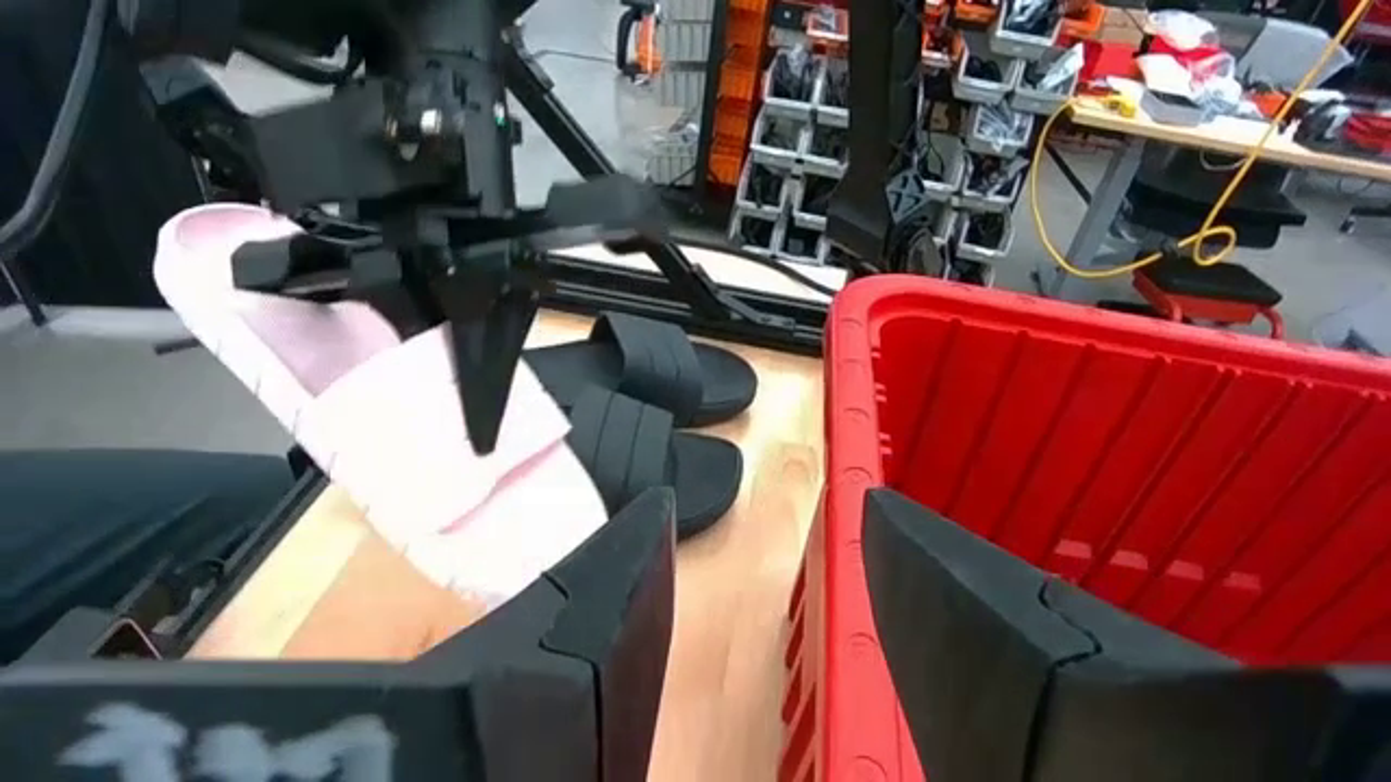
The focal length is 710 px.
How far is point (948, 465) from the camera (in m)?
0.381
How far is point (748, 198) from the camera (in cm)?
228.1
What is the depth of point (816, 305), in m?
0.684
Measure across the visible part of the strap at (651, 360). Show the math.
Real span ≈ 9.9 cm
Endpoints: (593, 329), (701, 387)
Apparent span = √((701 − 593)² + (387 − 329)²) = 123 px
